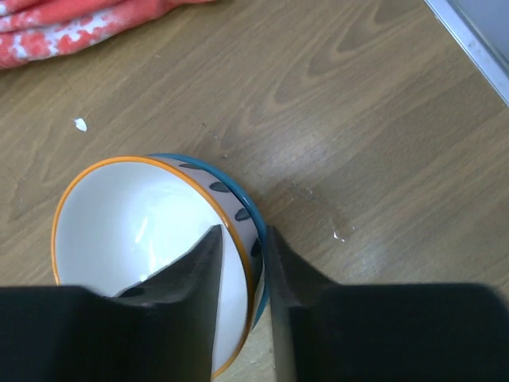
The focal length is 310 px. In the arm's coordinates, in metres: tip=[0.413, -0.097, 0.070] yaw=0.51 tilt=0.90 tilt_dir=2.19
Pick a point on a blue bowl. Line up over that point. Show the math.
Blue bowl: at (234, 187)
Spot straight below the gripper: (243, 233)
Error right in the image: about -0.006 m
Error up in the image: about 0.023 m
Image right, in the arm's axes = (cos(yaw), sin(yaw)) = (cos(0.51), sin(0.51)) = (0.873, 0.488)
Image up, in the arm's axes = (-sin(yaw), cos(yaw)) = (-0.488, 0.873)
Move = error right * image right + error up * image up = -0.006 * (0.873, 0.488) + 0.023 * (-0.488, 0.873) = (-0.016, 0.017) m
New position = tip + move = (0.413, -0.097) + (-0.016, 0.017) = (0.397, -0.080) m
Length of the move = sqrt((-0.016)^2 + 0.017^2) = 0.023 m
Lined up to begin with (within 0.02 m)? 0.023 >= 0.02, so no
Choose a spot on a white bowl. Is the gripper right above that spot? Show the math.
White bowl: at (131, 214)
Spot straight below the gripper: (243, 233)
Error right in the image: about -0.070 m
Error up in the image: about 0.008 m
Image right, in the arm's axes = (cos(yaw), sin(yaw)) = (cos(0.51), sin(0.51)) = (0.873, 0.488)
Image up, in the arm's axes = (-sin(yaw), cos(yaw)) = (-0.488, 0.873)
Move = error right * image right + error up * image up = -0.070 * (0.873, 0.488) + 0.008 * (-0.488, 0.873) = (-0.065, -0.027) m
New position = tip + move = (0.413, -0.097) + (-0.065, -0.027) = (0.348, -0.124) m
Length of the move = sqrt((-0.065)^2 + (-0.027)^2) = 0.070 m
Lined up (within 0.02 m)? 0.070 >= 0.02, so no
